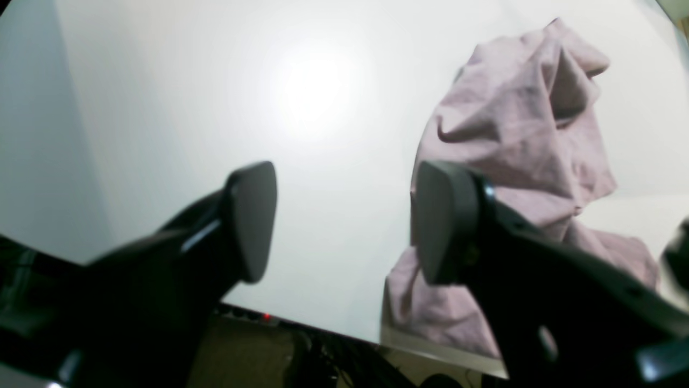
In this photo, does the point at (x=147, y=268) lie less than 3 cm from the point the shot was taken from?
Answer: no
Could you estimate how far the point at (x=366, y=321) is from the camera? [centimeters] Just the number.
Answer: 25.1
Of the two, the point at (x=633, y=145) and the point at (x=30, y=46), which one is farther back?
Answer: point at (x=633, y=145)
